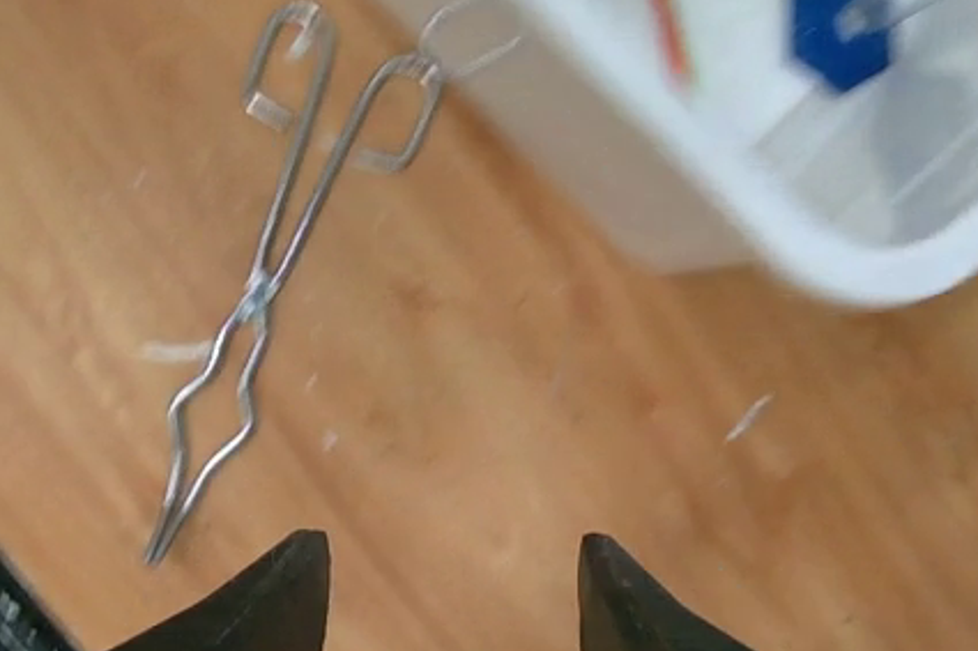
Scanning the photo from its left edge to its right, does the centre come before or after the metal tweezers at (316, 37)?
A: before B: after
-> B
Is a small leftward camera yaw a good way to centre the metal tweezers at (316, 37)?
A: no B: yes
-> B
